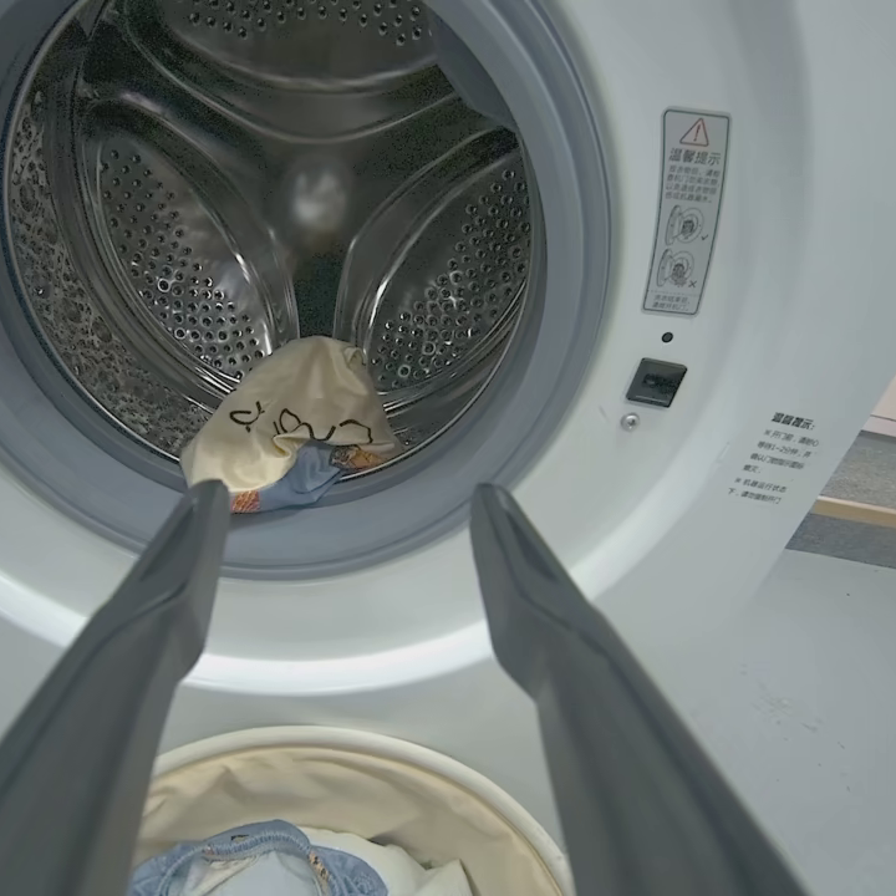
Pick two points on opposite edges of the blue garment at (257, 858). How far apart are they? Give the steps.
True size: about 13.0 cm
Opposite edges: (152, 858), (359, 858)
Apparent size = 359 - 152 = 207 px
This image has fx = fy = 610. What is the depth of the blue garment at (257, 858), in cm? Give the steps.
Depth = focal length * true size / apparent size = 610 * 13.0 / 207 = 38.3 cm
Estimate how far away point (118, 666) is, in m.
0.071
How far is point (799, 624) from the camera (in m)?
0.928
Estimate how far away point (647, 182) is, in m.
0.249
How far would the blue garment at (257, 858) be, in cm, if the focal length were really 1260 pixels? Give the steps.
Depth = focal length * true size / apparent size = 1260 * 13.0 / 207 = 79.1 cm
